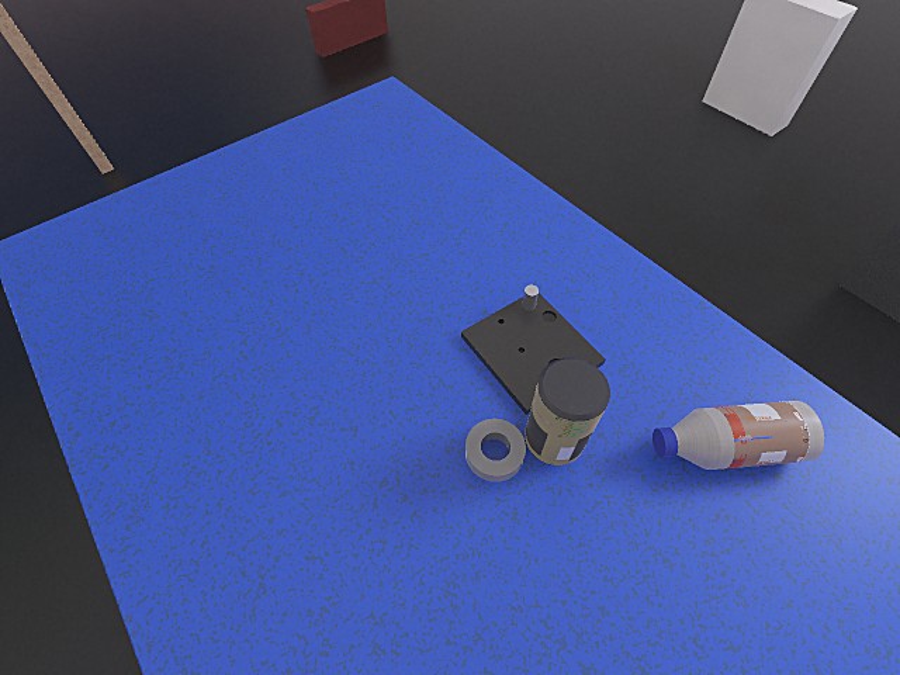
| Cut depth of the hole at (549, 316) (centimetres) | 0.5 cm |
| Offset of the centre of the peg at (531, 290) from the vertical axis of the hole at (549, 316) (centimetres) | 3.0 cm |
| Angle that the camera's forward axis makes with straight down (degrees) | 34 deg |
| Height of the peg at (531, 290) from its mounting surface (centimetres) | 3.1 cm |
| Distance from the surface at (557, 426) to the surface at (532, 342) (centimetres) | 17.3 cm |
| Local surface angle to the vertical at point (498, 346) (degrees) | 90 deg |
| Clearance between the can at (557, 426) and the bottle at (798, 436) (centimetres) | 6.8 cm |
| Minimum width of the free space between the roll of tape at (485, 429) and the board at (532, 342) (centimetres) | 2.7 cm |
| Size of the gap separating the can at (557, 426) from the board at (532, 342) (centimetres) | 0.6 cm |
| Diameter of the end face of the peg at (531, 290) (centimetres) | 1.8 cm |
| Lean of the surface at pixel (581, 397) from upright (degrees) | 90 deg |
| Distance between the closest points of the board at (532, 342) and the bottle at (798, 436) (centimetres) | 10.0 cm |
